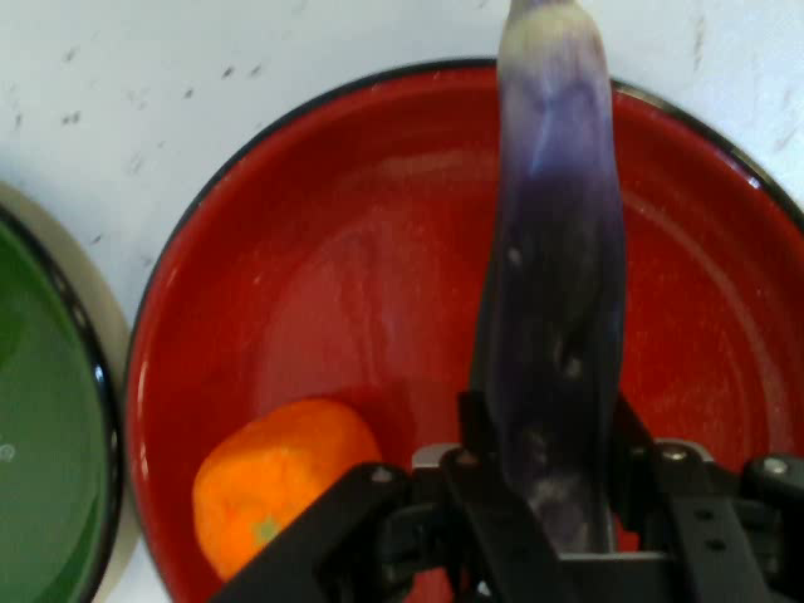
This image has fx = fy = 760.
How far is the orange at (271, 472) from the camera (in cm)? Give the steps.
Real size ~ 6.8 cm
Opposite edges: (194, 534), (353, 409)
Size in pixels = sqrt((353 - 194)**2 + (534 - 409)**2) = 202 px
Distance from the camera = focal length * real size / size in pixels = 760 * 6.8 / 202 = 25.6 cm
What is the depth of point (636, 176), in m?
0.25
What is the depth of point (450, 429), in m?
0.28
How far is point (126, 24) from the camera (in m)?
0.30
